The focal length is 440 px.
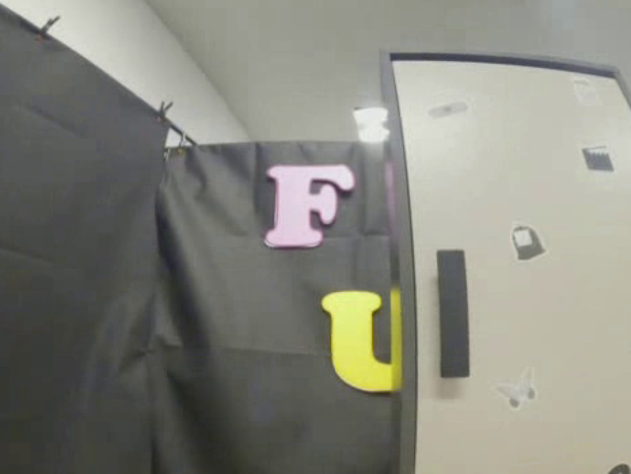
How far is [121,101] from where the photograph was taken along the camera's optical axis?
49.11 inches

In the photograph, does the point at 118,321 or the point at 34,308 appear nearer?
the point at 34,308

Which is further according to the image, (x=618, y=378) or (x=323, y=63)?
(x=323, y=63)

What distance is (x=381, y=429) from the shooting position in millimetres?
1020

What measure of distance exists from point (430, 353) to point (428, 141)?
29.8 cm

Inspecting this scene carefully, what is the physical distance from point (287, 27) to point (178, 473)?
259.0cm

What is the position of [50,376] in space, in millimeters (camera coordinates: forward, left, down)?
(782, 587, 330)

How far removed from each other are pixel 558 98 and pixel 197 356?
1.080 metres

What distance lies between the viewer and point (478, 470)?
15.17 inches

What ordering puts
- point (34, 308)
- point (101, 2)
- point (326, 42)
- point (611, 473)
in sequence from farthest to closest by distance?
point (326, 42) → point (101, 2) → point (34, 308) → point (611, 473)

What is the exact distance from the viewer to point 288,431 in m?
1.023

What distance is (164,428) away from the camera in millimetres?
1016

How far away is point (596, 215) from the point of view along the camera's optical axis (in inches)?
18.76

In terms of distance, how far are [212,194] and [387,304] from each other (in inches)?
27.63

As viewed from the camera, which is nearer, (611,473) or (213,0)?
(611,473)

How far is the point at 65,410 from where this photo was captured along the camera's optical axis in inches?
30.94

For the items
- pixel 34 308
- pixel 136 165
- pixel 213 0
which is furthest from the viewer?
pixel 213 0

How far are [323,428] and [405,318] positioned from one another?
0.730m

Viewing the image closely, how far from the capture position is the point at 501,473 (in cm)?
37.9

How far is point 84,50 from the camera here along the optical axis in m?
1.470

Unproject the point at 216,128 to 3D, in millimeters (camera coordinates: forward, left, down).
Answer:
(2729, 632, -826)

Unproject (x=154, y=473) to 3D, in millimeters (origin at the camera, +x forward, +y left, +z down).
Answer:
(958, 442, 719)

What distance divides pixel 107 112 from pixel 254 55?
5.578 ft
